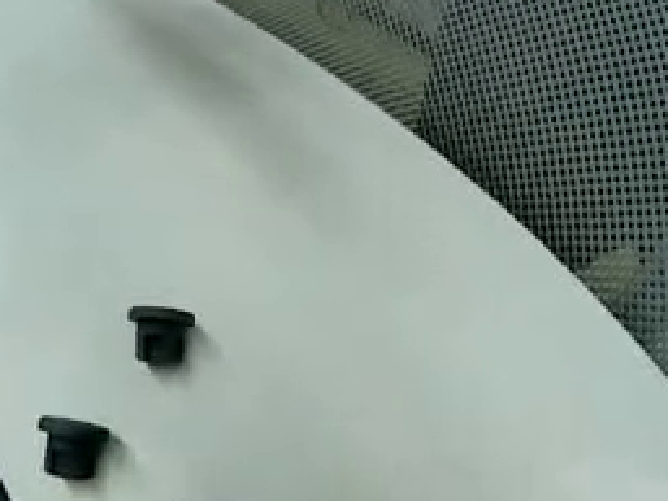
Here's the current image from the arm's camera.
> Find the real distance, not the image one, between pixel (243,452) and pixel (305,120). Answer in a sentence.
The distance is about 13.2 cm.
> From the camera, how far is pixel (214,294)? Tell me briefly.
About 16.1 cm.
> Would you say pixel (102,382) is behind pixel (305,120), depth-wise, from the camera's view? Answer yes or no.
No
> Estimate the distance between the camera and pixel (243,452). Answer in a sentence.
I'd estimate 13.3 cm.
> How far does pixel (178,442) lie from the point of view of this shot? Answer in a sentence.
The camera is 13.2 cm from pixel (178,442).
